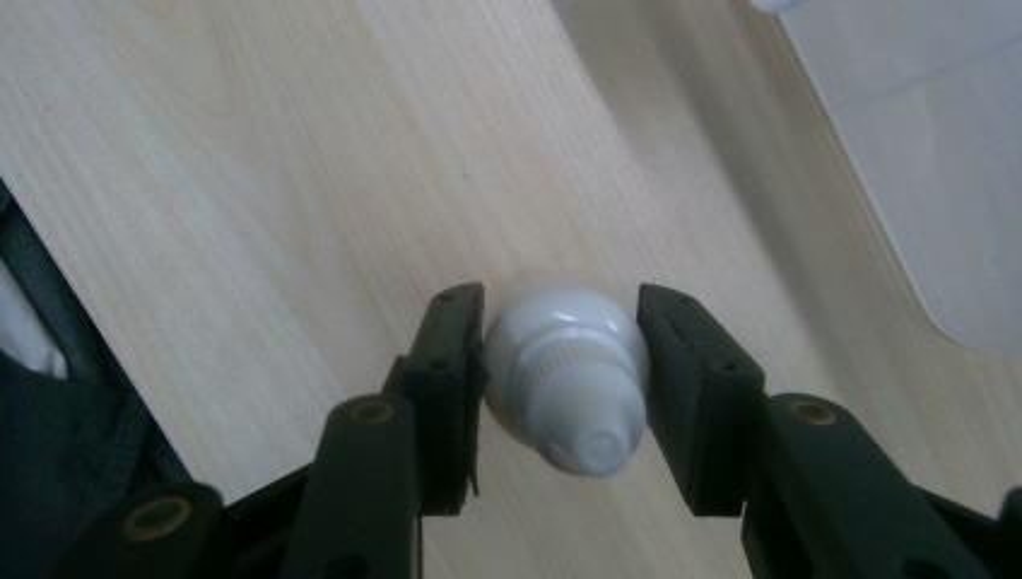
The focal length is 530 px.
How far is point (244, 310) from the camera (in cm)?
15.1
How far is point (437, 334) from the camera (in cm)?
8.6
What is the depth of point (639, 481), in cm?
16.0
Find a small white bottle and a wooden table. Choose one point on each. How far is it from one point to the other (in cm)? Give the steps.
Small white bottle: pixel (567, 372), depth: about 7.8 cm
Wooden table: pixel (242, 182), depth: about 14.9 cm
Offset across the image: about 9.5 cm
Depth offset = 14.9 - 7.8 = 7.1 cm
Total distance = sqrt(offset across the image^2 + depth offset^2) = sqrt(9.5^2 + 7.1^2) = 11.9 cm
